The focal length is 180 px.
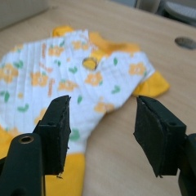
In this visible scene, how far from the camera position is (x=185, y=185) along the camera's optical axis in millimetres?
65

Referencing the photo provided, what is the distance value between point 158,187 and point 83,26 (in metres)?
0.346

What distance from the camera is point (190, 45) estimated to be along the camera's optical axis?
0.381 metres

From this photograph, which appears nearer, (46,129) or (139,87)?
(46,129)

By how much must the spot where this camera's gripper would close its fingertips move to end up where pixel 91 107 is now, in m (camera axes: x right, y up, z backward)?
(-0.011, -0.005, -0.105)

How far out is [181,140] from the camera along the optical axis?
0.235 ft

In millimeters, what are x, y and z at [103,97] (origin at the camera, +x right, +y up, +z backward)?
(7, 1, -244)

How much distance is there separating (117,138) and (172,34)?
0.988 ft

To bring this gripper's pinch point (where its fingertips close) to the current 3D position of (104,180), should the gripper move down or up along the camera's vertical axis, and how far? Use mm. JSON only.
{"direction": "down", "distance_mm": 80}

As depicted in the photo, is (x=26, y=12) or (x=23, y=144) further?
(x=26, y=12)

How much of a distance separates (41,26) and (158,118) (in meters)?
0.386

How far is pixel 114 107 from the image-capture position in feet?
0.762

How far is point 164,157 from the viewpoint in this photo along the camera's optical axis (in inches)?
2.90

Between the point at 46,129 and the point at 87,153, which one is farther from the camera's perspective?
the point at 87,153

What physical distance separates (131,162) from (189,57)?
9.93 inches

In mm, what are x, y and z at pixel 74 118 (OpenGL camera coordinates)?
(-27, -24, -206)

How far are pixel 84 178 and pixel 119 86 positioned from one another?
13.3 cm

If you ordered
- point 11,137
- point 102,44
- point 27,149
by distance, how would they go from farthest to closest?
point 102,44 → point 11,137 → point 27,149

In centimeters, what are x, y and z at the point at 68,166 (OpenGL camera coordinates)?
(-2.9, -6.7, -17.4)

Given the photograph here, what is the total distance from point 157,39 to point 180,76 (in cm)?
11.7

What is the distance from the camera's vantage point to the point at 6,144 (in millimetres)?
187

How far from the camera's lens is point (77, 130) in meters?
0.197

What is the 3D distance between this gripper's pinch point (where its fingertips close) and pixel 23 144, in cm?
5.8

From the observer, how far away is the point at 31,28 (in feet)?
1.251

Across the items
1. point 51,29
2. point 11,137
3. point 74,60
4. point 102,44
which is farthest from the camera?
point 51,29

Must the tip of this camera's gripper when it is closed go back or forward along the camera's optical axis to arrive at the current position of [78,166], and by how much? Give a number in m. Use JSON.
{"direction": "forward", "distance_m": 0.062}

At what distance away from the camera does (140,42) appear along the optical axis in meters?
0.372
